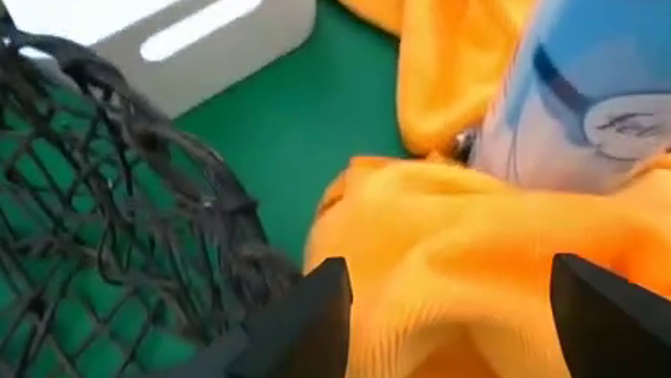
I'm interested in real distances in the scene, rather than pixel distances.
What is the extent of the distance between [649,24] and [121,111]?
15.0cm

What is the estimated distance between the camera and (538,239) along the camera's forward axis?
0.147 m

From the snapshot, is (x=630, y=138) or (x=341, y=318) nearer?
(x=341, y=318)

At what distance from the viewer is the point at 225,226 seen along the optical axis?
0.150 meters

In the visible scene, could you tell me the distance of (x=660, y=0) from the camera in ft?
0.302

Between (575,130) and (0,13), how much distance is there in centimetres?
28.0

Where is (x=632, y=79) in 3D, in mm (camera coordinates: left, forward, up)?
(-68, 111, 25)

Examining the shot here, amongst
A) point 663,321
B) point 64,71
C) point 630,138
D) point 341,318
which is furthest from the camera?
point 64,71

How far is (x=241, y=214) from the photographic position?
0.154m

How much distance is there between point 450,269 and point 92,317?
17.7 cm

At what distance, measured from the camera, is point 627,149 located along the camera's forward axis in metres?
0.137

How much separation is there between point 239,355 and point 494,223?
0.103 meters

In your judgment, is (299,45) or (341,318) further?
(299,45)

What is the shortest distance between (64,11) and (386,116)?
0.603ft

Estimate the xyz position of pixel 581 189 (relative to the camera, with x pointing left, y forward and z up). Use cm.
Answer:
(-8.4, 16.6, 0.0)

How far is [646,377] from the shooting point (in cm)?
6.7

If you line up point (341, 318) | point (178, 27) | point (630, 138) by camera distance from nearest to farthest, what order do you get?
point (341, 318)
point (630, 138)
point (178, 27)

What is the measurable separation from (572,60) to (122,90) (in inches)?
5.17

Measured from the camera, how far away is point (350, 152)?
271 mm

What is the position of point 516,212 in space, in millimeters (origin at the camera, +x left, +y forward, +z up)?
(-55, 151, -7)

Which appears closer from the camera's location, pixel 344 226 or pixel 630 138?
pixel 630 138

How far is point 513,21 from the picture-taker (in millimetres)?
238

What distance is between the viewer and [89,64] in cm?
17.4
